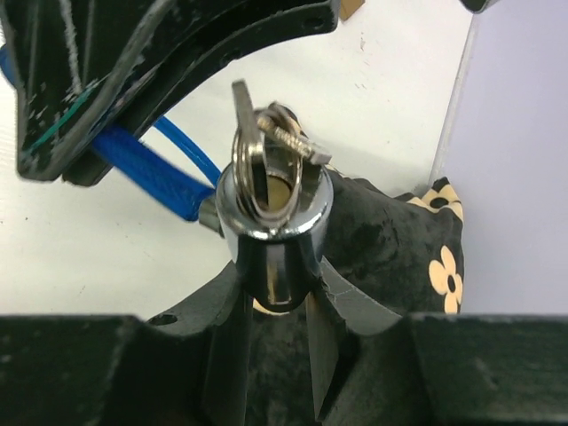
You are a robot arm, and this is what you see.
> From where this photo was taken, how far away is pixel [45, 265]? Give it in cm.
36.6 cm.
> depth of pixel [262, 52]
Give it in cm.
46.8 cm.
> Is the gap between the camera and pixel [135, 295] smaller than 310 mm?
No.
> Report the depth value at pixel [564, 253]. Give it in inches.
20.0 in.
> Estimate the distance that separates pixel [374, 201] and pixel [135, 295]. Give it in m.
0.322 m.
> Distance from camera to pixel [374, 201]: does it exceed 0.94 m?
No.
